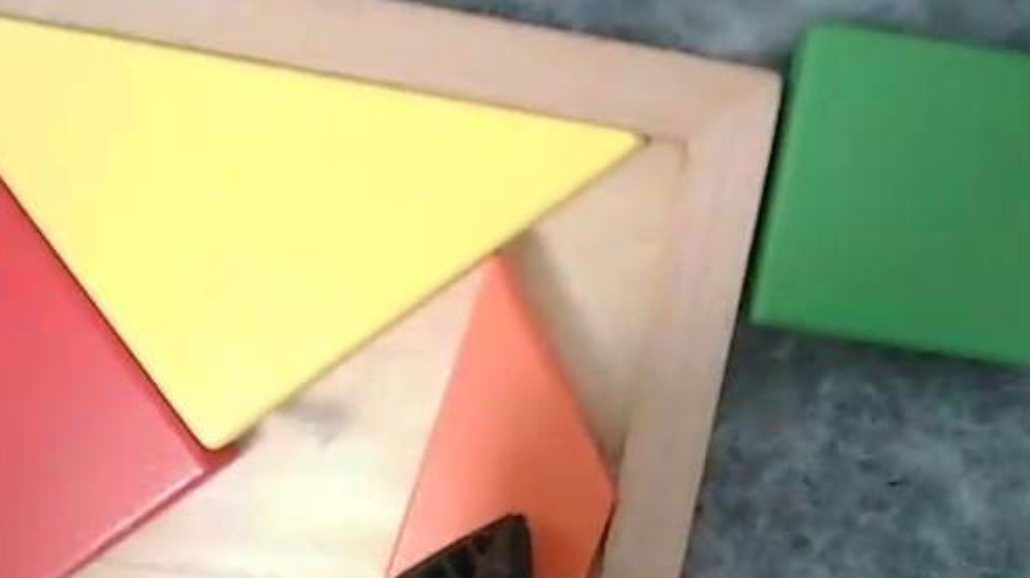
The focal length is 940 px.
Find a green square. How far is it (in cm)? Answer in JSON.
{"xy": [927, 192], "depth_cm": 11.3}
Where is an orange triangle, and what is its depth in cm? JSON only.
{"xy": [521, 450], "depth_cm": 13.5}
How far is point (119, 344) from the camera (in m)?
0.134
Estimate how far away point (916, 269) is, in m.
0.116
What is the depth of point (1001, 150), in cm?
11.1
